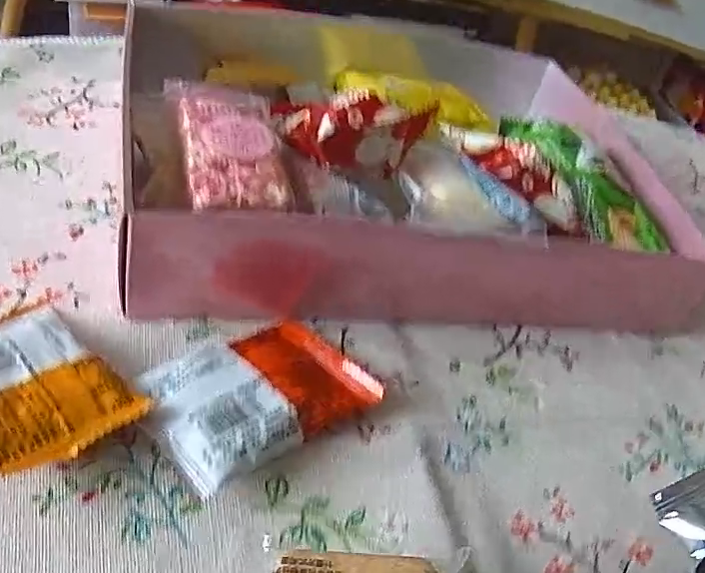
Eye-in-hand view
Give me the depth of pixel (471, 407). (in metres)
Around 0.255 m
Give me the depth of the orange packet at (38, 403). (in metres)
Around 0.198 m
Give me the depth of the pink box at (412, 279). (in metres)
Around 0.265 m
